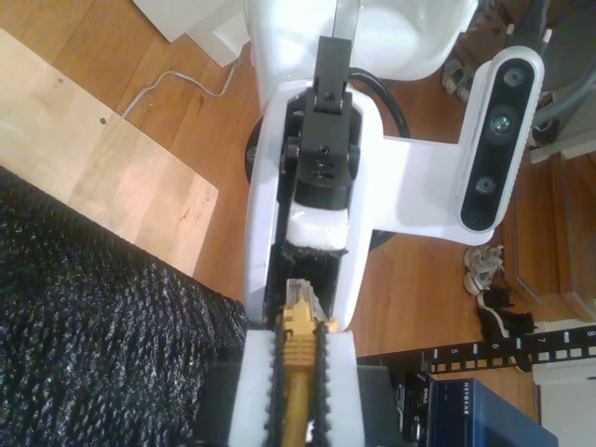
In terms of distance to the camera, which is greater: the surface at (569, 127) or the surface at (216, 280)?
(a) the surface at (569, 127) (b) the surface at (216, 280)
(a) the surface at (569, 127)
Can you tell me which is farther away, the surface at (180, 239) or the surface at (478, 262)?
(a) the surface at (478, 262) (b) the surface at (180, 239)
(a) the surface at (478, 262)
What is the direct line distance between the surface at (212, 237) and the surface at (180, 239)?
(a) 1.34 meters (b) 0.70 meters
(a) 1.34 meters
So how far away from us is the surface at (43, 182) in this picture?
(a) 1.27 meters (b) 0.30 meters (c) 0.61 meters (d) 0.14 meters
(c) 0.61 meters
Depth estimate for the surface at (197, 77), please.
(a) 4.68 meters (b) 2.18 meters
(b) 2.18 meters
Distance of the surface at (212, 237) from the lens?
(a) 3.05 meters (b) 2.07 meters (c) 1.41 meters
(b) 2.07 meters
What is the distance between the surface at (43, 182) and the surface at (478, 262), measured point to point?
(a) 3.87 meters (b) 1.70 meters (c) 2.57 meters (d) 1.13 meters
(a) 3.87 meters
